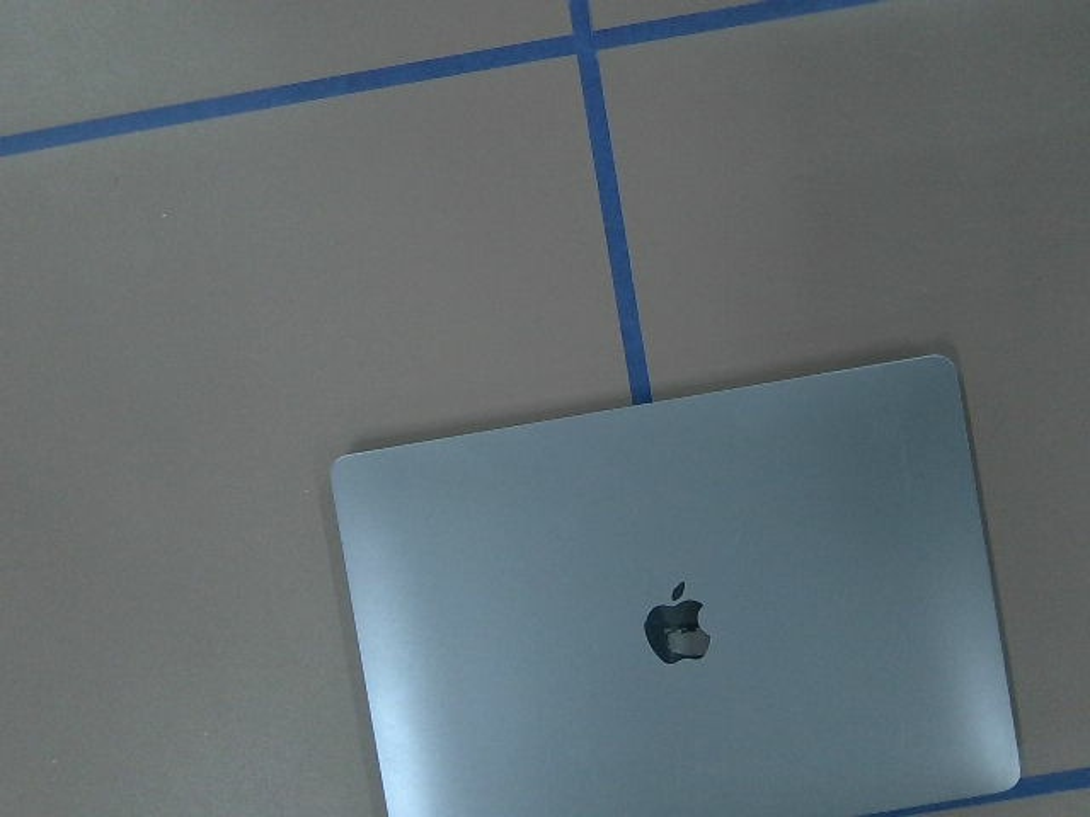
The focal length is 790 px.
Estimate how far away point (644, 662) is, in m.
0.39
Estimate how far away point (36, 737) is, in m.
0.40
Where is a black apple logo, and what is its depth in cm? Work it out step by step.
Position in the image: (678, 623)
Edge pixels: (659, 606), (701, 656)
Span in pixels = √((701 − 659)² + (656 − 606)²) = 65 px
Physical span ≈ 3.2 cm
Depth = focal length × physical span / span in pixels = 790 × 3.2 / 65 = 38.9 cm
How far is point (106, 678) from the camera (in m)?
0.40
